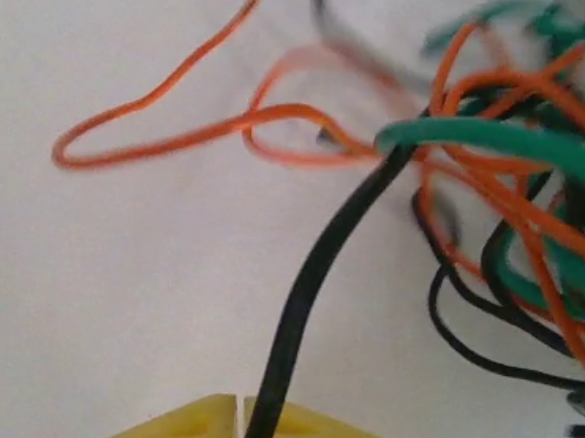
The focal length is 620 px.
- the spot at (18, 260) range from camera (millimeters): 145
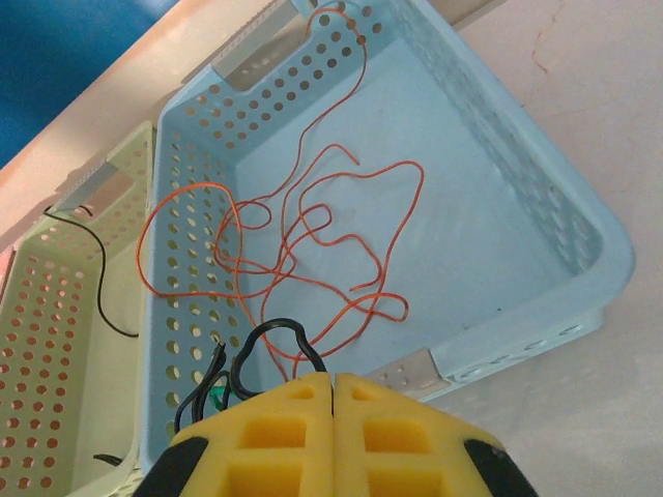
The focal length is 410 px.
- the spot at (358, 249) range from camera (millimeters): 263
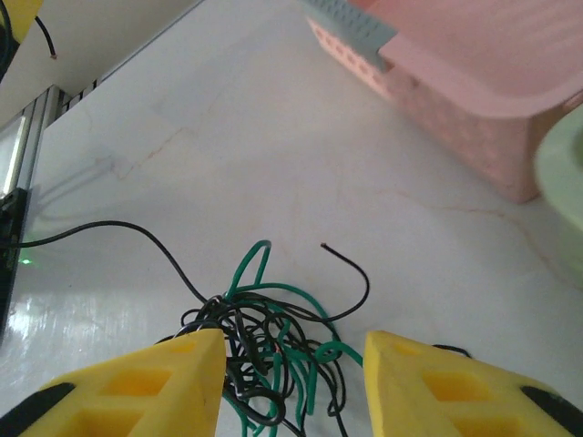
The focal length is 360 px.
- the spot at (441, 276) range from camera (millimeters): 172
